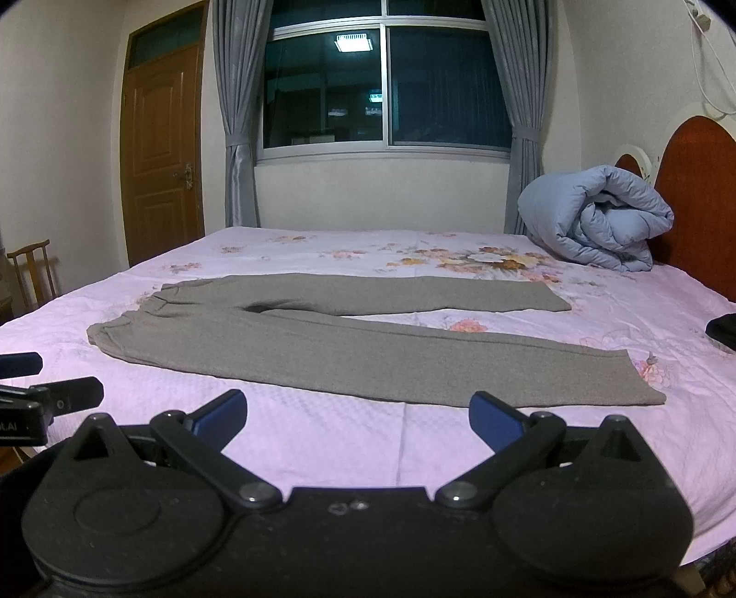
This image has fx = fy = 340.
Input: Depth reading at the spot at (470, 450)?
Output: 0.28 meters
Input: How far off is the spot at (436, 198) from whoever took this picture?
Output: 1.88 meters
Input: Which is at a greater distance from the camera, the spot at (315, 149) or the spot at (405, 307)?
Output: the spot at (315, 149)
Input: I'd like to know which is nearer the camera: the spot at (605, 203) or the spot at (347, 203).
Output: the spot at (605, 203)
Input: How much distance separates the camera from the spot at (129, 201)?
Output: 2.10 meters
Input: distance from the spot at (470, 450) to the spot at (347, 203)?
Output: 1.86 meters
